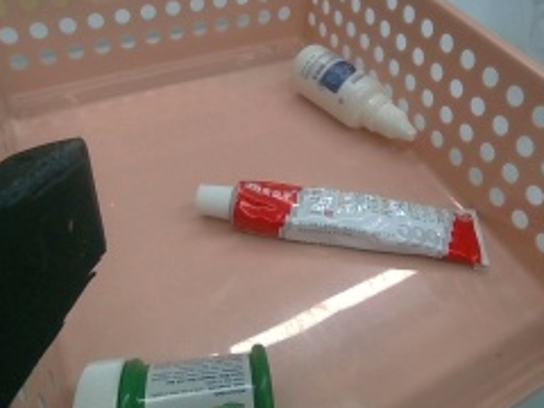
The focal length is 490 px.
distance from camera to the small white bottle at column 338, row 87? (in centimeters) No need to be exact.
I'd say 27 centimeters.
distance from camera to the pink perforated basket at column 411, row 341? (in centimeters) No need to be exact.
I'd say 20 centimeters.
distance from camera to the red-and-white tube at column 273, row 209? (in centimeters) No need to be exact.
I'd say 22 centimeters.
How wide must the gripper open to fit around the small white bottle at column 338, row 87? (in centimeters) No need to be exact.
3 centimeters
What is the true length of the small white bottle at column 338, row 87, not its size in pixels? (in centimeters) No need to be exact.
About 8 centimeters.
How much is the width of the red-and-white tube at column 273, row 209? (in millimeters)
It measures about 24 millimeters.
